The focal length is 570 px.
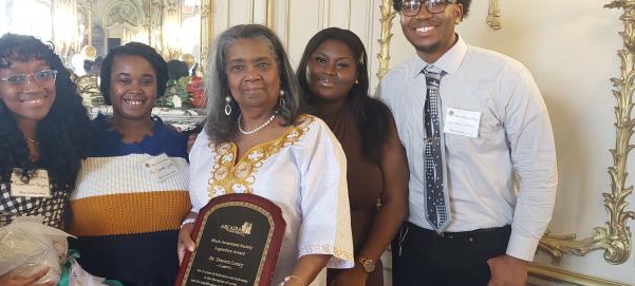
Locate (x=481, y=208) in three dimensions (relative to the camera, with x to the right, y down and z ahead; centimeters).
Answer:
(55, 22, 198)

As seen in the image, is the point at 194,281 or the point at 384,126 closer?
the point at 194,281

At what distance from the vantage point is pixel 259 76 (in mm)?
1644

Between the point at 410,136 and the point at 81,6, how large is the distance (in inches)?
97.7

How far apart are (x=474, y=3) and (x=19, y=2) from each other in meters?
2.63

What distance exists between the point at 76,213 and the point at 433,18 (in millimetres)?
1344

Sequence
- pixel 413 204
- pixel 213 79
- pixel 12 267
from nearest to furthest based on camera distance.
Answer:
pixel 12 267, pixel 213 79, pixel 413 204

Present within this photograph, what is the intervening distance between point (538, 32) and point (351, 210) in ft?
3.76

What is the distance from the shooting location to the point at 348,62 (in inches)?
80.0

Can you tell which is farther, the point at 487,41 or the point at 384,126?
the point at 487,41

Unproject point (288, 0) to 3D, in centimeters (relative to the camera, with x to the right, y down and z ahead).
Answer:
(-18, -90, 363)

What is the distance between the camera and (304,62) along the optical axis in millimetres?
2077

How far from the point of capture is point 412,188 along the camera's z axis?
2.09 m

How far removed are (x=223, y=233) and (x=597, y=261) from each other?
1.63 m

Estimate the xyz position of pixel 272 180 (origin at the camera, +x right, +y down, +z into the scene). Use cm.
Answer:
(-13, 11, 159)

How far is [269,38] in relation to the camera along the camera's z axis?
169cm

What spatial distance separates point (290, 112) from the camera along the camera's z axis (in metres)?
1.69

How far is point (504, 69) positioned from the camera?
1935 mm

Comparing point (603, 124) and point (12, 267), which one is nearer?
point (12, 267)

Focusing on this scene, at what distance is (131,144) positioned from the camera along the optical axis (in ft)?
6.51

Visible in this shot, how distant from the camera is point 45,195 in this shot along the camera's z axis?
5.65 feet

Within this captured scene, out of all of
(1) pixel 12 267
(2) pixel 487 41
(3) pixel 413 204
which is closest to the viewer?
(1) pixel 12 267

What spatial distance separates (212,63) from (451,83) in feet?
2.70
